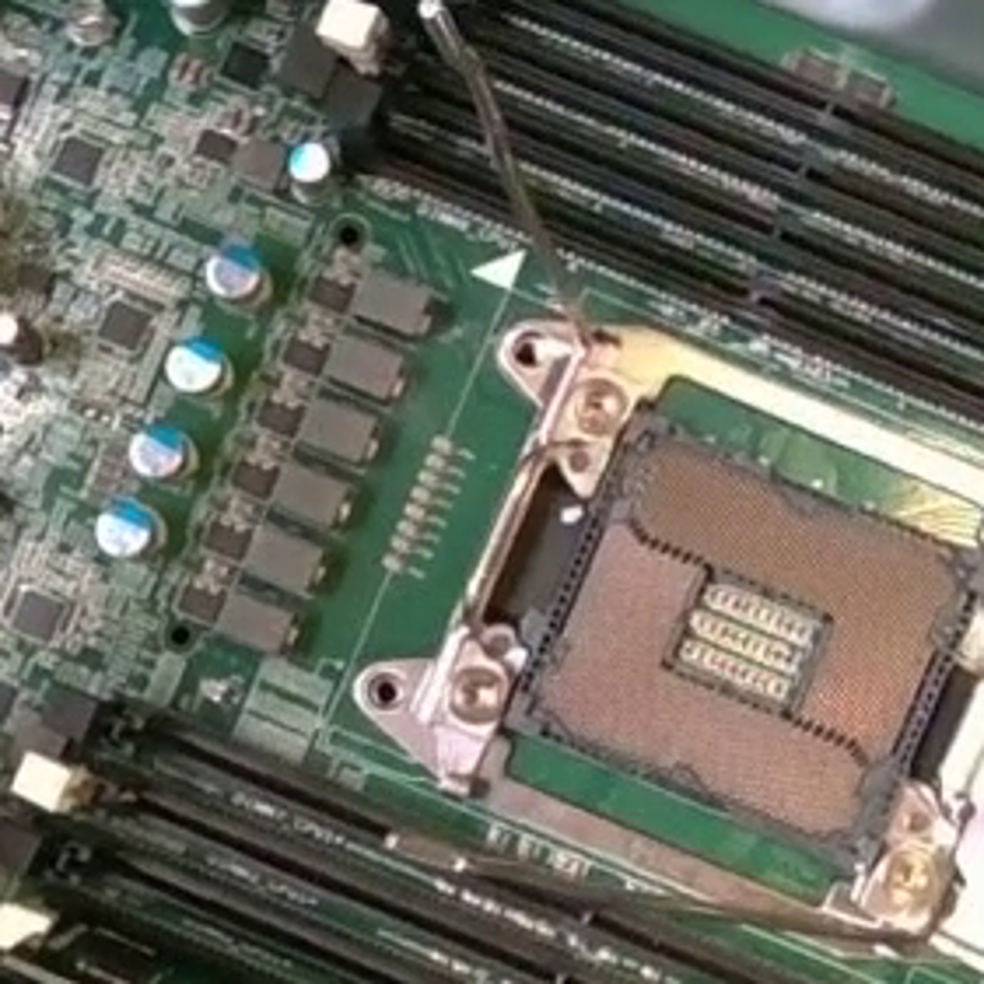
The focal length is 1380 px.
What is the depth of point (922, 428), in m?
0.209
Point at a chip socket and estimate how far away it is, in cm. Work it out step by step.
Pixel: (751, 642)
Edge pixels: (573, 571), (930, 715)
Span in the image = √((930 − 573)² + (715 − 571)²) = 385 px
Real span ≈ 5.8 cm
Depth = focal length × real span / span in the image = 1380 × 5.8 / 385 = 20.8 cm
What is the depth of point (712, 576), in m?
0.208
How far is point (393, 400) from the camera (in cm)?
21.0
